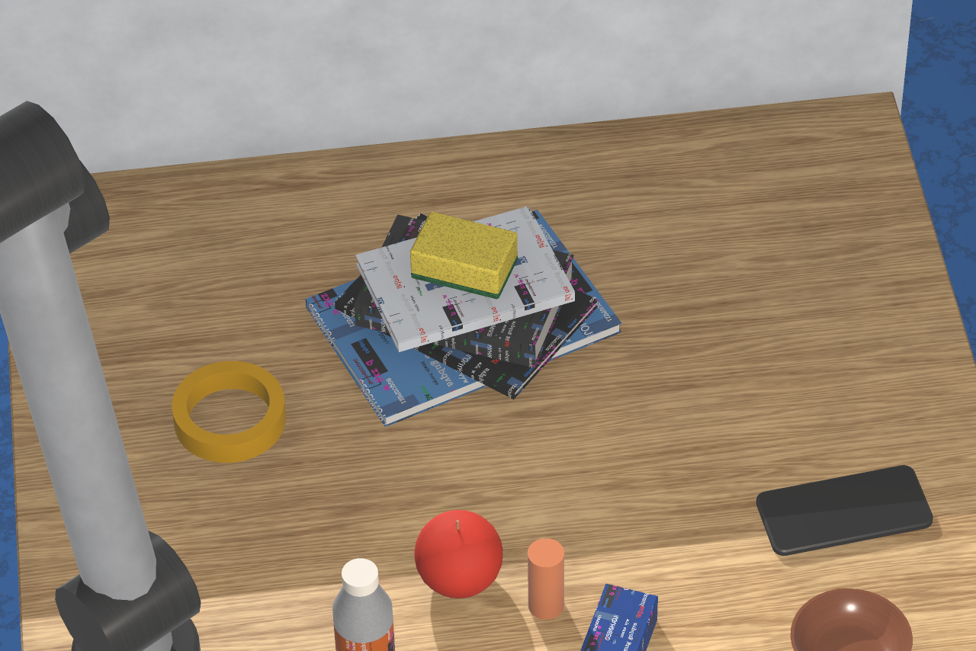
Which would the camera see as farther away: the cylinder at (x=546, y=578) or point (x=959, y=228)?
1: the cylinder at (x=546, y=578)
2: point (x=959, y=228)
2

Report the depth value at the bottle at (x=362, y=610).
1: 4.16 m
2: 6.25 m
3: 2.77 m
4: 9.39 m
3

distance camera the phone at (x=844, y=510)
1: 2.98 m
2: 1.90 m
1

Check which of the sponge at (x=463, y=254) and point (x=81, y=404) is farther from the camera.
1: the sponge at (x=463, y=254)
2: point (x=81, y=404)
1

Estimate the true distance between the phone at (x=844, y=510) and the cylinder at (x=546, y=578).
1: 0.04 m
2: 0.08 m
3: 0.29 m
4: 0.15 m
3

